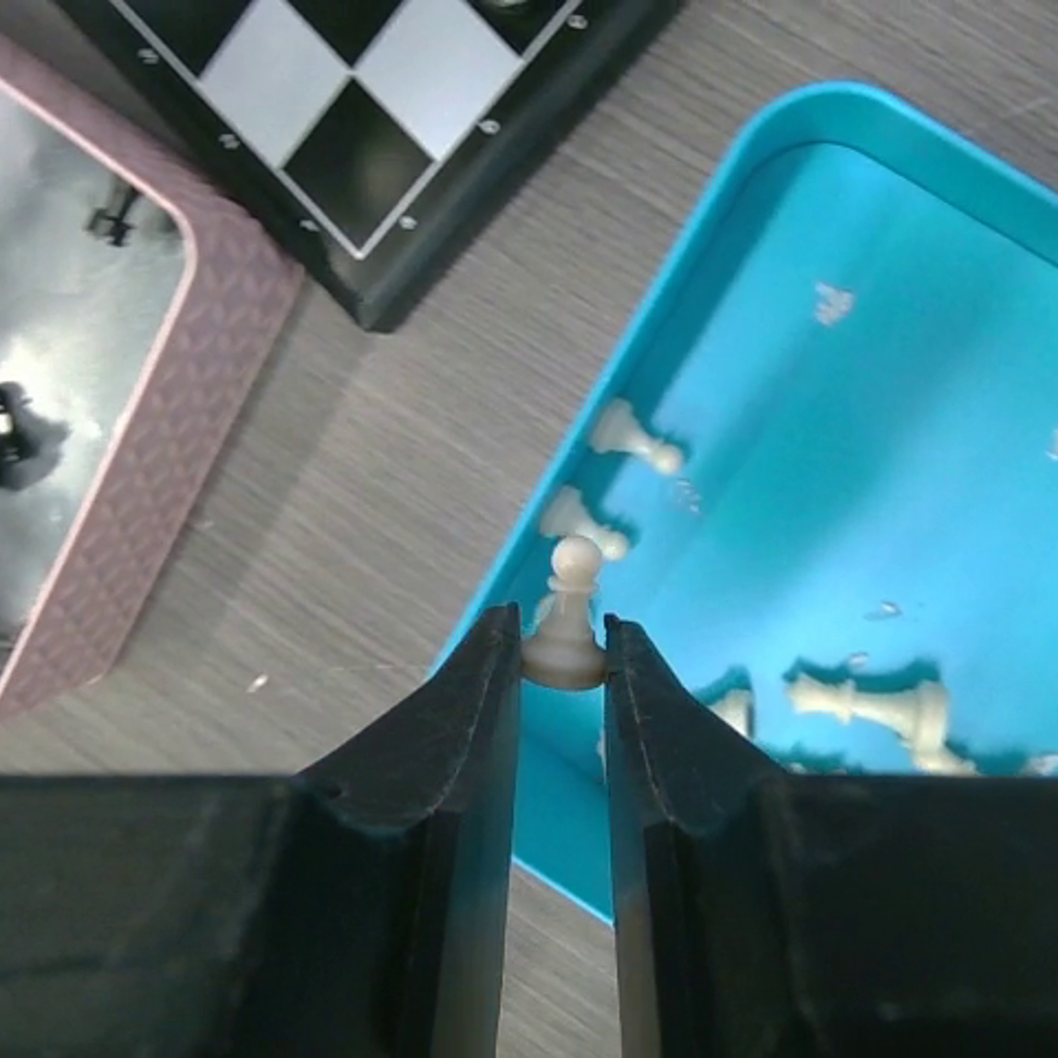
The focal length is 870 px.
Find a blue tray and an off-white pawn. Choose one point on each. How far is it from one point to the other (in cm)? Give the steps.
Blue tray: at (871, 340), depth ≈ 21.9 cm
Off-white pawn: at (563, 660), depth ≈ 13.9 cm
Gap across the image ≈ 10.3 cm
Depth gap = 21.9 − 13.9 = 8.0 cm
Straight-line distance = √(gap across the image² + depth gap²) = √(10.3² + 8.0²) = 13.0 cm
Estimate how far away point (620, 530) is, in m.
0.242
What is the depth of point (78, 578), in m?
0.237
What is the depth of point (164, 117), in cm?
23.3
